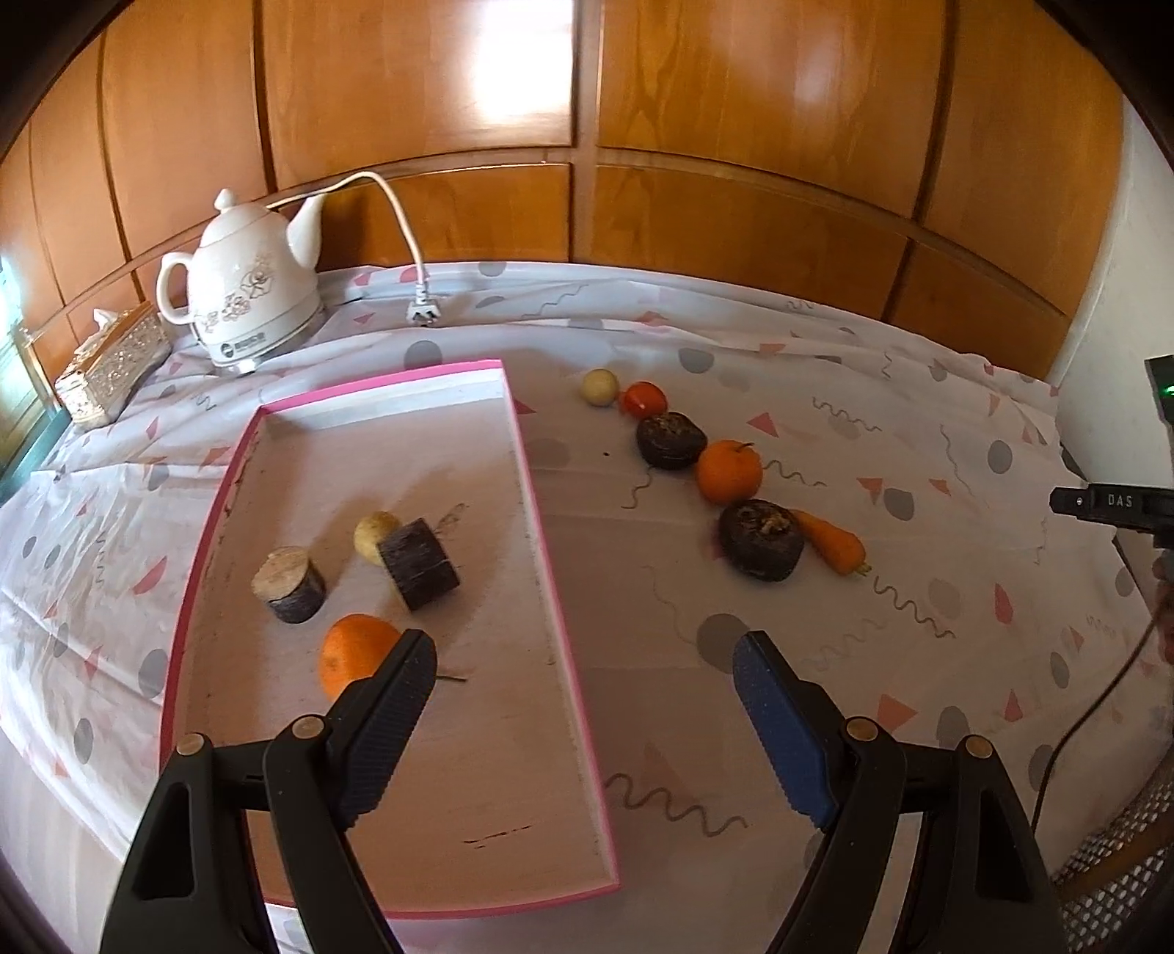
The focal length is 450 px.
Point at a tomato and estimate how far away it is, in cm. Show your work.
Location: (644, 398)
Endpoints: (618, 405), (664, 394)
Apparent span = sqrt((664 - 618)^2 + (405 - 394)^2) = 47 px
Actual span: about 3.2 cm
Depth = focal length * actual span / apparent span = 450 * 3.2 / 47 = 30.6 cm
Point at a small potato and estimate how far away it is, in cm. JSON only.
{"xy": [375, 536], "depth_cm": 19.7}
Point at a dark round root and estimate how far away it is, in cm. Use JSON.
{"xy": [670, 439], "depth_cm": 26.3}
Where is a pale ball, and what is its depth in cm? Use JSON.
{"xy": [600, 386], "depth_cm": 30.2}
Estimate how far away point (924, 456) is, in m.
0.305
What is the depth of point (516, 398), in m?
0.313
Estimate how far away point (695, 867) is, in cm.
12.8
